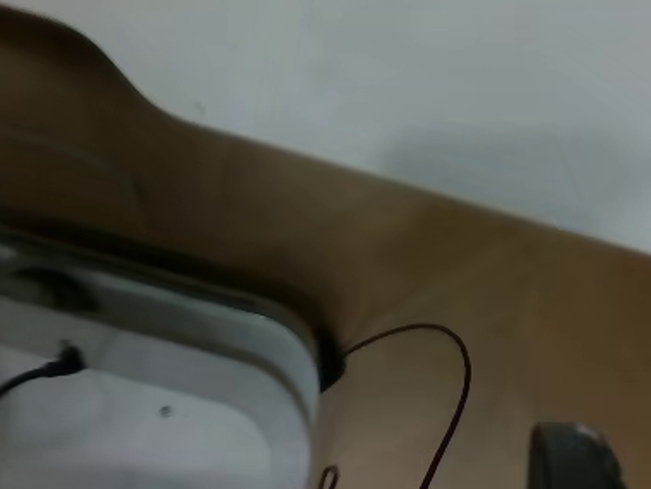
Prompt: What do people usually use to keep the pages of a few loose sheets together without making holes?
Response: A paper clip

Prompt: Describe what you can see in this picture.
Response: A blurry, dim view shows a white and grey object with rounded corners at the lower left, with a black cable end lying over it. A thin dark cord loops out beside it across a brown surface, and a dark object pokes in at the bottom right. A pale, plain area fills the top of the picture.

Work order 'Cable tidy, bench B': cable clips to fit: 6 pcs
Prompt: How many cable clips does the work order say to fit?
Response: 6 pcs

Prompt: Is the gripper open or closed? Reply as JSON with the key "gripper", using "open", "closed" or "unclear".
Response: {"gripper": "unclear"}

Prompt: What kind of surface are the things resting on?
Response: They are on a plain brown surface.

Prompt: does the grey-white equipment box located at [48, 393] sit further than 600 mm away from the lens
Response: Yes

Prompt: Note to self: check how much farther the brown floor located at [612, 304] is from the camera than the spot at pixel [447, 12]. [millimetres] Roughly is fine. Answer in a sentence.
Response: Depth difference is 879 mm.

